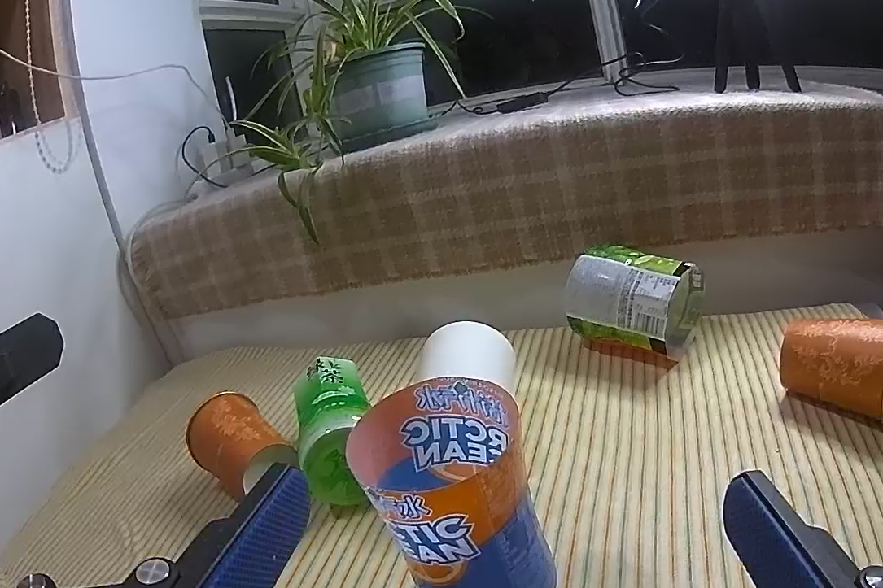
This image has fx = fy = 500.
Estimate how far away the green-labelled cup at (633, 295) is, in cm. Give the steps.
Actual size: about 6.9 cm
Edges: (625, 340), (642, 254)
Size in pixels = sqrt((642 - 625)^2 + (340 - 254)^2) = 88 px
Depth = focal length * actual size / size in pixels = 500 * 6.9 / 88 = 39.2 cm
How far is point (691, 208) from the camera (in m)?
0.432
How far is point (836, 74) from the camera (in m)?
0.941
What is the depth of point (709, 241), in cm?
44.8
